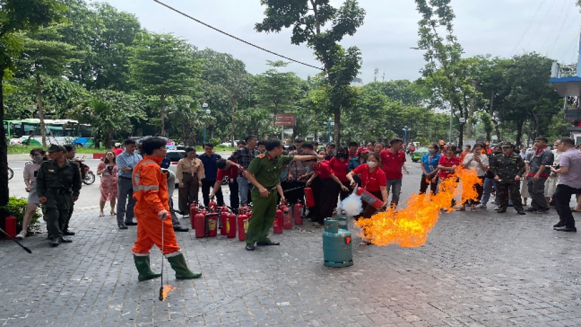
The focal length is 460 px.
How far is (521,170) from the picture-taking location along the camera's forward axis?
11.9 m

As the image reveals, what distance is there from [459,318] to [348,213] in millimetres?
4282

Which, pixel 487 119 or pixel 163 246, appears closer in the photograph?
pixel 163 246

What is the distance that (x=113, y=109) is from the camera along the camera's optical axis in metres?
37.5

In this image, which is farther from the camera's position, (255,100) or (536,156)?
(255,100)

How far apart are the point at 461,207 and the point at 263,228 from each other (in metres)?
6.85

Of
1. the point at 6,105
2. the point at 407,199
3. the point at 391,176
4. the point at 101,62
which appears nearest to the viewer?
the point at 391,176

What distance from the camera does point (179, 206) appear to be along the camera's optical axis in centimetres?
1102

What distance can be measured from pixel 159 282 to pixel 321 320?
2327 mm

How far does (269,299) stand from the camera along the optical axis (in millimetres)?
5215

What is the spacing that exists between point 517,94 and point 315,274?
4556 cm

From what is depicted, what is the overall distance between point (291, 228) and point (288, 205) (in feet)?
2.33

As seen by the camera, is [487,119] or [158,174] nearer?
[158,174]

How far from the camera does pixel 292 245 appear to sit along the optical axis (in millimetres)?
8008

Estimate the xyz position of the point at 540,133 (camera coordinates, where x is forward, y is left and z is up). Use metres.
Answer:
(48.91, -26.60, 3.16)

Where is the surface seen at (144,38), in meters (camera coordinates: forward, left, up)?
(36.47, 11.61, 9.91)

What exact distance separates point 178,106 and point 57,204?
34.2m

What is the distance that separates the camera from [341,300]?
516cm

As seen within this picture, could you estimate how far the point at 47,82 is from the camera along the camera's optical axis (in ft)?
116

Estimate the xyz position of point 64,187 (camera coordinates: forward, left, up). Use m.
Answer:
(8.00, 3.94, -0.43)

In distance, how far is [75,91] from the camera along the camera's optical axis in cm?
3972

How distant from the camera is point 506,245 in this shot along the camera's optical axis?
8.05m

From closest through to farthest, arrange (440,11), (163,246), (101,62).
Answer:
(163,246), (440,11), (101,62)
